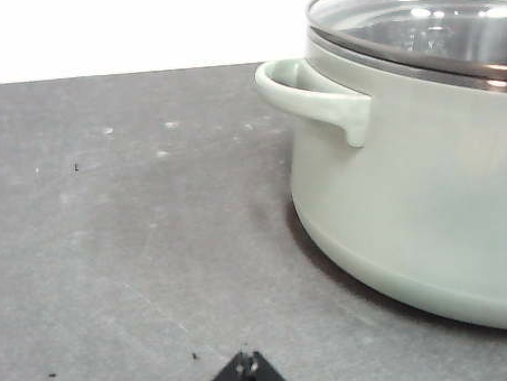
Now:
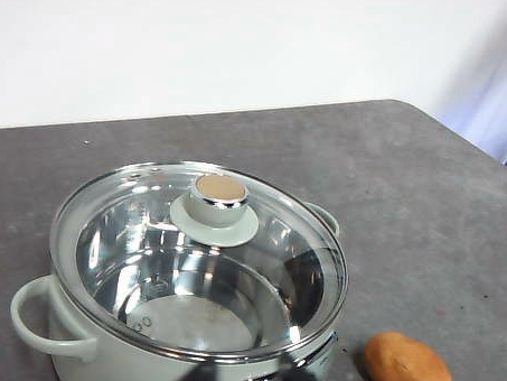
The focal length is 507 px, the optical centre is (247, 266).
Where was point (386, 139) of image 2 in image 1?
out of view
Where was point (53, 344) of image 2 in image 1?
[310, 97]
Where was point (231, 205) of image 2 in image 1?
out of view
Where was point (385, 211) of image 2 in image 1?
out of view
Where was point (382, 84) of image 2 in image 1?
out of view
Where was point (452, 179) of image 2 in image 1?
out of view
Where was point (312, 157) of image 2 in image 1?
out of view
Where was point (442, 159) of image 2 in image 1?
out of view
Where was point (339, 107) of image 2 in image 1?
out of view
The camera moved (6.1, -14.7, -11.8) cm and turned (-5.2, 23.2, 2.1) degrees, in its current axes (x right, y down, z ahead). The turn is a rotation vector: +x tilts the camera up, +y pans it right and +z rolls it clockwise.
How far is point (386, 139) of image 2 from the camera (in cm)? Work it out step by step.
Match in image 1: out of view, so can't triangulate
Depth by eye ≈ 96.6 cm
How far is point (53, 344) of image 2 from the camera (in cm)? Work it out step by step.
Match in image 1: (310, 97)
Lens distortion: small
With the camera's turn undone = (310, 97) rotated by (5.2, -23.2, -2.1) degrees = (91, 38)
Parallax in y = 38 - 344 = -306 px
Pixels from centre = 38 - 266 = -228 px
Depth = (focal length * move down - pixels from centre * move ahead) / parallax = (507 * (-14.7) - (-228) * (-11.8)) / (-306) = (-7452.9 - 2690.4) / (-306) = -10143.3 / (-306) = 33.1 cm
